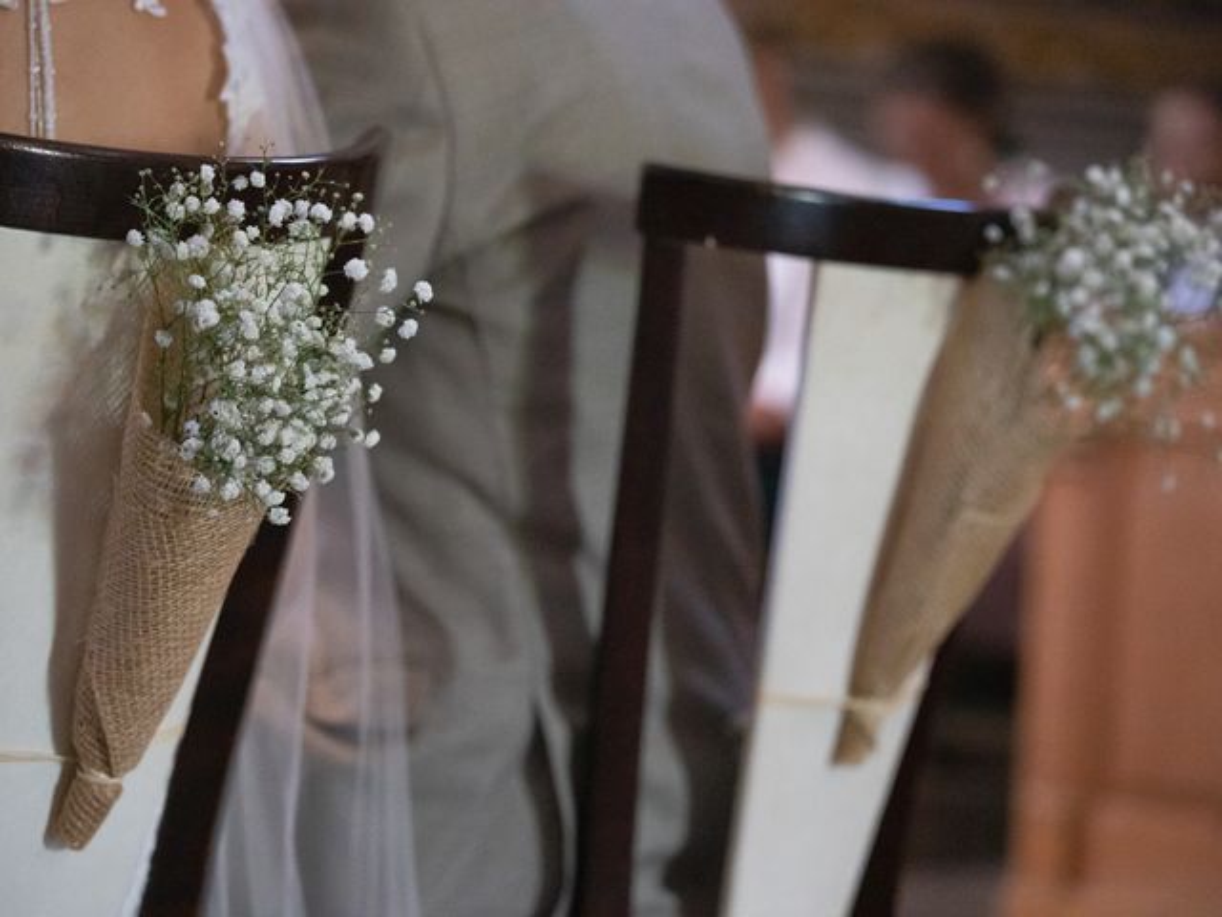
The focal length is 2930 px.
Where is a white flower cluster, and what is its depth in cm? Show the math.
Location: (262, 327)
Endpoints: (239, 174), (285, 522)
Span in the image = √((285 − 239)² + (522 − 174)²) = 351 px
True span ≈ 16.9 cm
Distance = focal length × true span ÷ span in the image = 2930 × 16.9 ÷ 351 = 141.1 cm
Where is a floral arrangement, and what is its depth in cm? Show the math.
Location: (216, 428)
Endpoints: (73, 847), (308, 176)
Span in the image = √((308 − 73)² + (847 − 176)²) = 711 px
True span ≈ 34.6 cm
Distance = focal length × true span ÷ span in the image = 2930 × 34.6 ÷ 711 = 142.6 cm
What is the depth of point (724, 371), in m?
1.968
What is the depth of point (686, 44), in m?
1.939
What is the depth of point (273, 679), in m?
1.786
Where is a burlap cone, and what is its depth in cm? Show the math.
Location: (146, 618)
Endpoints: (81, 847), (142, 362)
Span in the image = √((142 − 81)² + (847 − 362)²) = 489 px
True span ≈ 24.5 cm
Distance = focal length × true span ÷ span in the image = 2930 × 24.5 ÷ 489 = 146.8 cm
